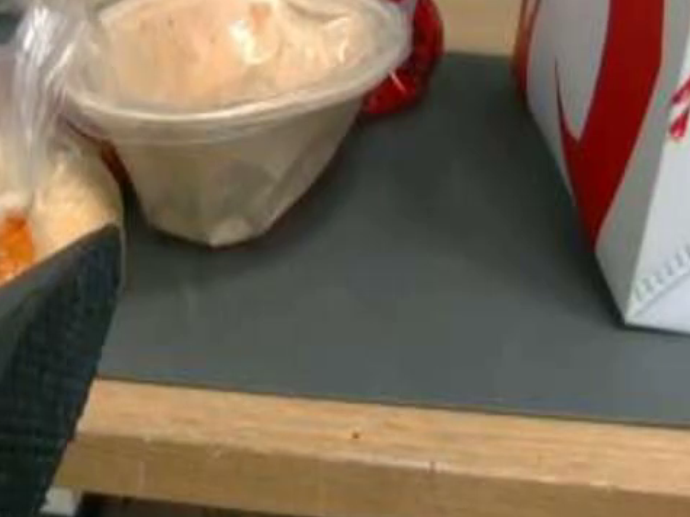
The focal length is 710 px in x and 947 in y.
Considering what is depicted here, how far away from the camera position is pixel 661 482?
237mm

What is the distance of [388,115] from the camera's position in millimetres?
480

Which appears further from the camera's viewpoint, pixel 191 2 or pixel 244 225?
pixel 191 2

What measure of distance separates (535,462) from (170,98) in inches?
9.61

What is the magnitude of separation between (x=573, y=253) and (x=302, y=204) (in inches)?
5.48

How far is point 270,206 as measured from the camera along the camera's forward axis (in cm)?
33.0

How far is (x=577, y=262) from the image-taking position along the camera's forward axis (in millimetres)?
344

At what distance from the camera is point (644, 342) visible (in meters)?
0.297

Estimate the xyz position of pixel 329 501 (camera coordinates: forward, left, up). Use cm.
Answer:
(24.3, 0.5, -6.2)

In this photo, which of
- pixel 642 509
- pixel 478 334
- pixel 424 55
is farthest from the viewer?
pixel 424 55

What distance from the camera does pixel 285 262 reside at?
33.1 cm

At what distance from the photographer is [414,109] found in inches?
19.44

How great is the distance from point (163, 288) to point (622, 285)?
0.199m

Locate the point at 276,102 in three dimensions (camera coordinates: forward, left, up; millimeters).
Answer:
(277, 27, 46)

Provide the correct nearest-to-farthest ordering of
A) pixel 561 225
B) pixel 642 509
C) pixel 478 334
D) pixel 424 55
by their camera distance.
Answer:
pixel 642 509 → pixel 478 334 → pixel 561 225 → pixel 424 55

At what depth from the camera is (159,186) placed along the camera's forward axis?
309 millimetres

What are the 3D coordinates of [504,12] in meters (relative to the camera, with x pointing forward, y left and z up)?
(0.745, -0.171, 0.198)

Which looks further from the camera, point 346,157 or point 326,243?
point 346,157

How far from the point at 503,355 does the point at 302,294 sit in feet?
0.288

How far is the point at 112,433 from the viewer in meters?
0.243

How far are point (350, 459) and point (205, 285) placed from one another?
106mm

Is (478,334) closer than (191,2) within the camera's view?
Yes

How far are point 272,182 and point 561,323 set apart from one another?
0.441 ft
